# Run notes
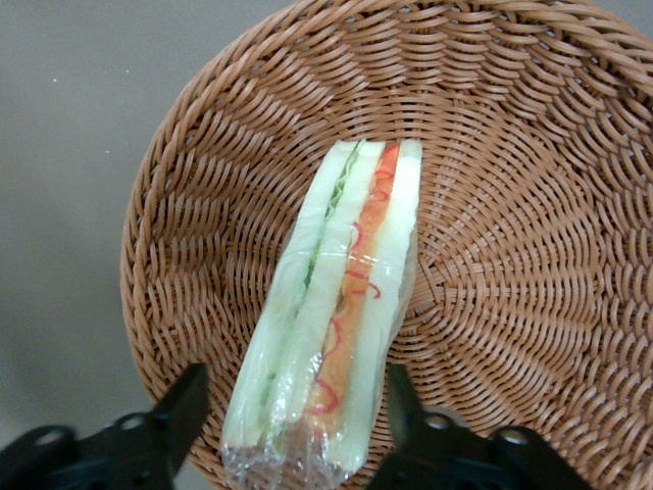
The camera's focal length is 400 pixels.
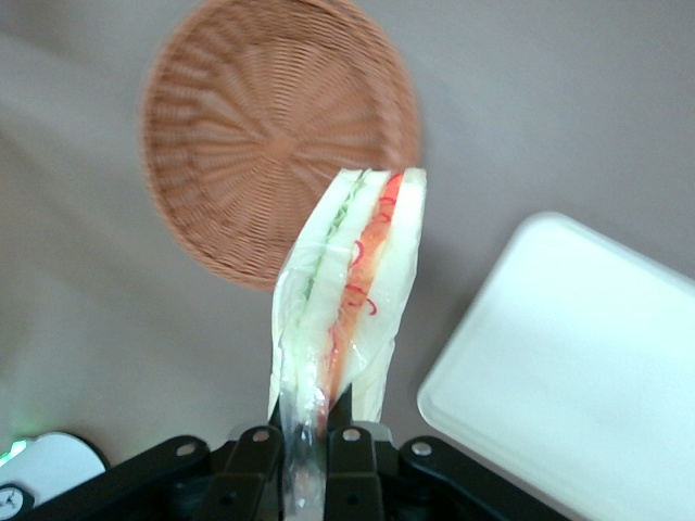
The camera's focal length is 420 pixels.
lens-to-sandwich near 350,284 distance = 15.2cm
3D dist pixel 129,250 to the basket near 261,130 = 23.6cm
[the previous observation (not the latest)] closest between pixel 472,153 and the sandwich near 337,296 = The sandwich near 337,296
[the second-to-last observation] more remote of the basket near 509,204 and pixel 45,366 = Pixel 45,366
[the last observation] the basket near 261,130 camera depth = 45.4cm
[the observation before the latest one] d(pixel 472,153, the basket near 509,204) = 3.4cm
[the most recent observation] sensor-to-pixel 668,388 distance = 42.0cm
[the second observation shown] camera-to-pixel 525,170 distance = 41.3cm
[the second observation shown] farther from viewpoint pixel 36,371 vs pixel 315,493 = Pixel 36,371
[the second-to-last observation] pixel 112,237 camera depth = 25.8cm
